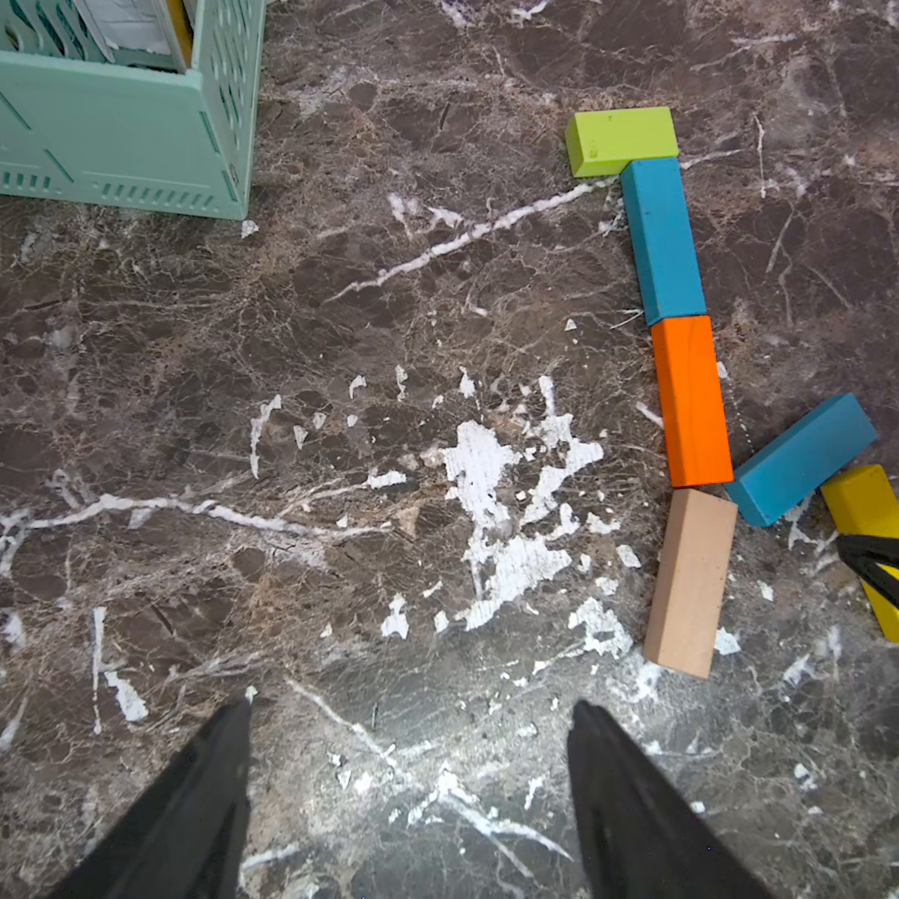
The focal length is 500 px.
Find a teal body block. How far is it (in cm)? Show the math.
Location: (828, 438)
Edges: (740, 508), (863, 410)
Span in the image = √((863 − 740)² + (508 − 410)²) = 157 px
True span ≈ 9.2 cm
Distance = focal length × true span / span in the image = 500 × 9.2 / 157 = 29.3 cm
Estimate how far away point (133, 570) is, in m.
0.253
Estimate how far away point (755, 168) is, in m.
0.318
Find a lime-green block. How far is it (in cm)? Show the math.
Location: (613, 138)
Edges: (567, 147), (674, 133)
Span in the image = √((674 − 567)² + (147 − 133)²) = 108 px
True span ≈ 6.4 cm
Distance = focal length × true span / span in the image = 500 × 6.4 / 108 = 29.6 cm
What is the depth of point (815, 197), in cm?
32.0
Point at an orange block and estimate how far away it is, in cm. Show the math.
Location: (693, 410)
Edges: (679, 318), (703, 485)
Span in the image = √((703 − 679)² + (485 − 318)²) = 169 px
True span ≈ 8.8 cm
Distance = focal length × true span / span in the image = 500 × 8.8 / 169 = 26.0 cm
